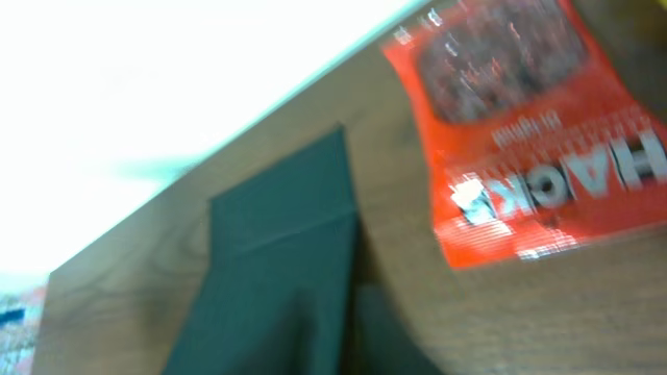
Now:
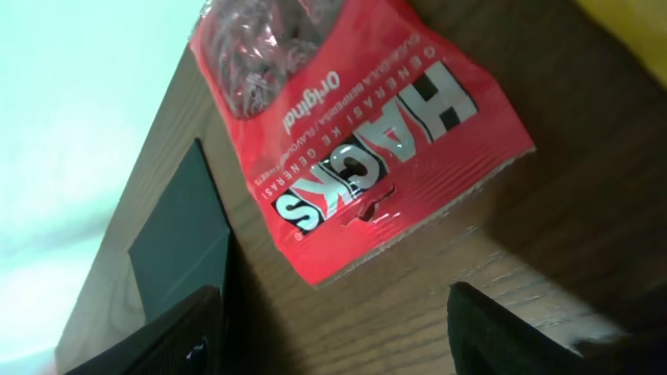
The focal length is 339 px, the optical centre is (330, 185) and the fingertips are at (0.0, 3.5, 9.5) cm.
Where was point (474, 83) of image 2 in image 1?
out of view
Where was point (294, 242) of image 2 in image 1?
[453, 227]
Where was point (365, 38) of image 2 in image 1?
[589, 96]
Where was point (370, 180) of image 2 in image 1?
[553, 199]
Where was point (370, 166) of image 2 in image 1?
[559, 188]
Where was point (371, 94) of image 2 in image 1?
[585, 135]
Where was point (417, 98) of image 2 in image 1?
[624, 149]
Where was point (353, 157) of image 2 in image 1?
[549, 177]
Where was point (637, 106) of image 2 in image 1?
out of view
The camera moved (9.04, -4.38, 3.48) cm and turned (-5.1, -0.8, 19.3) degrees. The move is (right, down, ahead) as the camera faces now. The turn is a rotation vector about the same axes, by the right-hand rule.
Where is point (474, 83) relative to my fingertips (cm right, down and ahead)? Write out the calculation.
Same point in image 1: out of view, so can't triangulate
Depth by eye ≈ 10.1 cm
Right of the camera = (x - centre x) * depth / focal length = (474 - 330) * 10.1 / 339 = 4.3 cm
Down from the camera = (y - centre y) * depth / focal length = (83 - 185) * 10.1 / 339 = -3.0 cm
From the fingertips = (right, down, depth) - fingertips = (4.3, -3.0, 10.1) - (0.0, 3.5, 9.5) = (4.3, -6.5, 0.6) cm
Would the fingertips close on that exact spot? no
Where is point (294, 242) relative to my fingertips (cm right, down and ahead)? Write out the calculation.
Same point in image 1: (453, 227)
Lens distortion: small
With the camera's turn undone = (453, 227) rotated by (5.1, 0.8, -19.3) degrees = (460, 153)
Disparity in x = 460 - 294 = 166 px
Pixels from centre = 460 - 330 = 130 px
Depth = (focal length * move right - pixels from centre * move ahead) / disparity = (339 * 9.04 - 130 * 3.48) / 166 = (3064.56 - 452.4) / 166 = 2612.16 / 166 = 15.7 cm
Right of the camera = (x - centre x) * depth / focal length = (294 - 330) * 15.7 / 339 = -1.7 cm
Down from the camera = (y - centre y) * depth / focal length = (242 - 185) * 15.7 / 339 = 2.6 cm
From the fingertips = (right, down, depth) - fingertips = (-1.7, 2.6, 15.7) - (0.0, 3.5, 9.5) = (-1.7, -0.9, 6.2) cm
Would the fingertips close on that exact spot? no
